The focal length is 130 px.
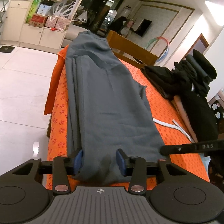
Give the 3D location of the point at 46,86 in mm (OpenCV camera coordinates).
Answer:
(-760, -313, 1362)

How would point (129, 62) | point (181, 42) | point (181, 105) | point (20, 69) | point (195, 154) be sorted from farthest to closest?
point (181, 42)
point (20, 69)
point (129, 62)
point (181, 105)
point (195, 154)

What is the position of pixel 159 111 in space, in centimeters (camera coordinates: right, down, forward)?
(18.5, -0.3, 47.9)

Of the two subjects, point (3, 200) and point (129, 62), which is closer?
point (3, 200)

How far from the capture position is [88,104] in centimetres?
21.4

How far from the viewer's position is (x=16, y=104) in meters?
0.98

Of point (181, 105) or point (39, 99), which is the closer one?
point (181, 105)

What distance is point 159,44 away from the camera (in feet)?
9.57

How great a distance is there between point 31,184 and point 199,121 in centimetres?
59.7

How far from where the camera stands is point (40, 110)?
3.622 feet

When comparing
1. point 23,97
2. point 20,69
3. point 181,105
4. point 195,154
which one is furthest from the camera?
point 20,69

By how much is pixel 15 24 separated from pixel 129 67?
224.8cm

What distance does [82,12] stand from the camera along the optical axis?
2.71 m

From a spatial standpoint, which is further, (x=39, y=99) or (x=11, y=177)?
(x=39, y=99)

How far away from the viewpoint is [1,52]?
1.33 m

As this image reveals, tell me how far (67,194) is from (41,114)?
120.5cm

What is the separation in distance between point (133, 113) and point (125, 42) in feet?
2.18

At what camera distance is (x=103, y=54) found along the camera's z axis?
49.4cm

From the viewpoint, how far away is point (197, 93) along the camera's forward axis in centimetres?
64.3

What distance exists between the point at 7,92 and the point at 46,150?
78.3cm

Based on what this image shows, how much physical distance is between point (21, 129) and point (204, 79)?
135.7 centimetres

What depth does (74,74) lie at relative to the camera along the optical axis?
27.4cm

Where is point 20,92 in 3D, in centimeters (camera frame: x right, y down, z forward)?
(-94.6, -21.8, 110.0)
